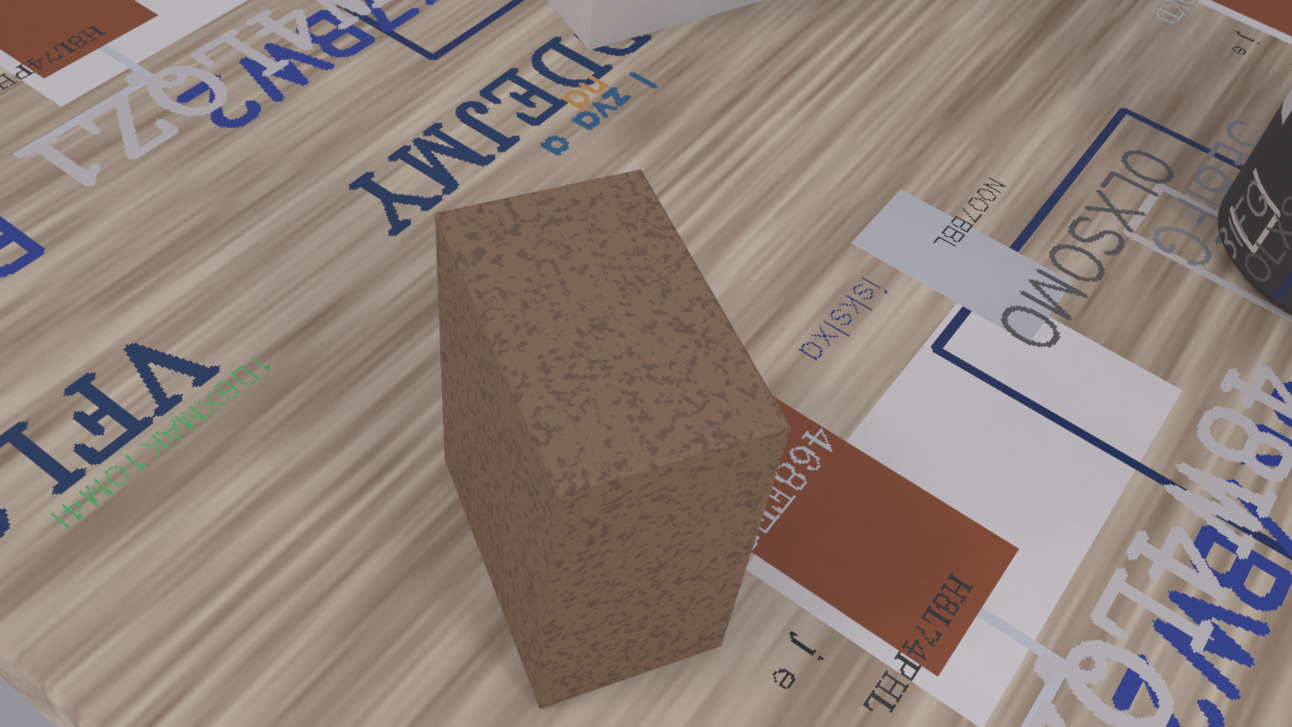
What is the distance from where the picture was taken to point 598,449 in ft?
0.675

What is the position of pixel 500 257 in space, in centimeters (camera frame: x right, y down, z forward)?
(-2.6, -1.9, 23.0)

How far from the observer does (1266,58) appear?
43.4 centimetres

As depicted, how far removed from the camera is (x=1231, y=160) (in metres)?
0.398

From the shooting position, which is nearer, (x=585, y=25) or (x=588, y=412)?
(x=588, y=412)

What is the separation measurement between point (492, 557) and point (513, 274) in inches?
2.84

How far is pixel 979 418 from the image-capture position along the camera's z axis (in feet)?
1.061

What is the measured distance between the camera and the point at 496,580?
27.4 cm

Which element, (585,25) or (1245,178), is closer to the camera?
(1245,178)

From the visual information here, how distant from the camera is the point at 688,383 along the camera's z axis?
21.6 cm

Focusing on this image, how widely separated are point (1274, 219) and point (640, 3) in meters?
0.193

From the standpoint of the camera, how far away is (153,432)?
0.296 metres

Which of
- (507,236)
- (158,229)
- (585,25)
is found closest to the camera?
(507,236)

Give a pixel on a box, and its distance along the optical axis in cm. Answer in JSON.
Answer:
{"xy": [599, 429], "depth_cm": 20.8}

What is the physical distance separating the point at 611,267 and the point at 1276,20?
0.332 m

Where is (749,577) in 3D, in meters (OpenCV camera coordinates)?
(0.023, 0.048, 0.288)

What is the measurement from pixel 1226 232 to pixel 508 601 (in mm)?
235

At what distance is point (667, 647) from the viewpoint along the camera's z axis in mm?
264
